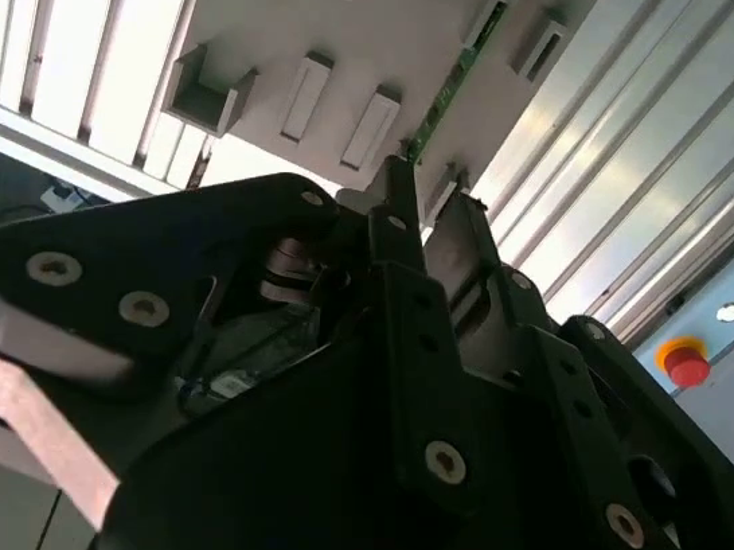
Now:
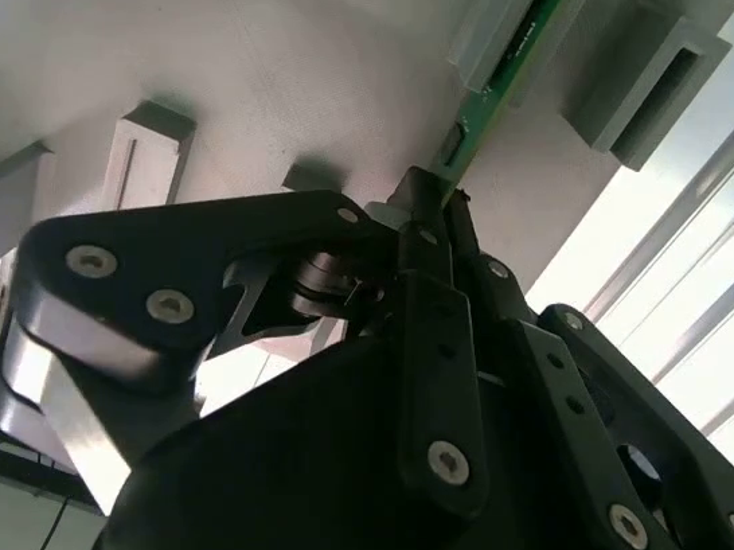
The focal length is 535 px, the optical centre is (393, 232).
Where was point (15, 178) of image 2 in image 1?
[248, 82]
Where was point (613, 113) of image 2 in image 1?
[526, 62]
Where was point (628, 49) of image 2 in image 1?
[535, 34]
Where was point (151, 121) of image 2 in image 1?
[316, 58]
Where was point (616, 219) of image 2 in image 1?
[536, 121]
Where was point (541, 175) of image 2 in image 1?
[497, 94]
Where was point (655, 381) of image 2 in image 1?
[561, 219]
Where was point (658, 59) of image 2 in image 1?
[544, 39]
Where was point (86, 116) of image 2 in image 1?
[282, 55]
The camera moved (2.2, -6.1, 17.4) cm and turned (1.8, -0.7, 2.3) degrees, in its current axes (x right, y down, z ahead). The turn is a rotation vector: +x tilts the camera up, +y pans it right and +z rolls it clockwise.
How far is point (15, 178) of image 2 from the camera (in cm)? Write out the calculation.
In image 1: (248, 82)
Lens distortion: small
With the camera's turn undone = (248, 82) rotated by (-1.8, 0.7, -2.3) degrees = (251, 106)
Parallax in x = 251 - 15 = 236 px
Pixels from centre = 251 - 393 = -142 px
Depth = (focal length * move right - pixels from centre * move ahead) / parallax = (535 * 2.2 - (-142) * 17.4) / 236 = (1177 - (-2470.8)) / 236 = 3647.8 / 236 = 15.5 cm
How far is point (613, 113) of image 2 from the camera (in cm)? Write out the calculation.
In image 1: (526, 62)
Lens distortion: small
With the camera's turn undone = (526, 62) rotated by (-1.8, 0.7, -2.3) degrees = (525, 75)
Parallax in x = 525 - 613 = -88 px
Pixels from centre = 525 - 393 = 132 px
Depth = (focal length * move right - pixels from centre * move ahead) / parallax = (535 * 2.2 - 132 * 17.4) / (-88) = (1177 - 2296.8) / (-88) = -1119.8 / (-88) = 12.7 cm
